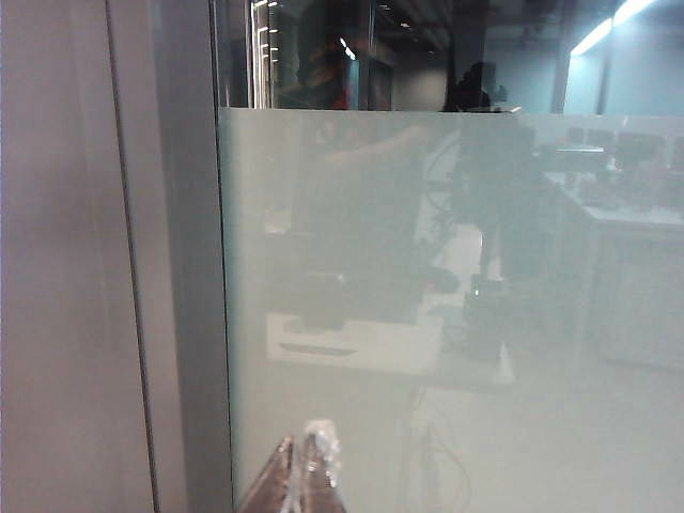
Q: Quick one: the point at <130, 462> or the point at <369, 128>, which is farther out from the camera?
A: The point at <130, 462>.
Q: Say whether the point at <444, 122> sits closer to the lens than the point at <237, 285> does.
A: Yes.
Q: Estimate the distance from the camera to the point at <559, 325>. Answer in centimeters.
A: Approximately 32.6 cm.
